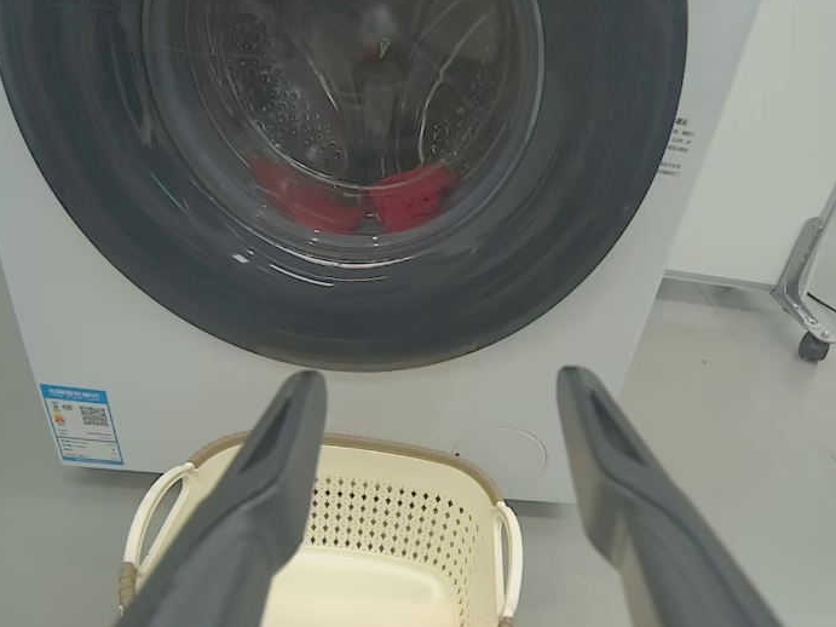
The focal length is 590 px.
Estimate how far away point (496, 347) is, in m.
0.520
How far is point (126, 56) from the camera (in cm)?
40.2
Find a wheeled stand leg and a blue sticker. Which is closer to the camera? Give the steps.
Wheeled stand leg: pixel (788, 292), depth ≈ 113.0 cm
Blue sticker: pixel (73, 404), depth ≈ 55.2 cm
Comparison: 55.2 < 113.0
Closer: blue sticker
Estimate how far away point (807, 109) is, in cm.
97.8
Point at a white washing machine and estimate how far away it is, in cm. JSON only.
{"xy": [341, 110], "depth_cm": 49.5}
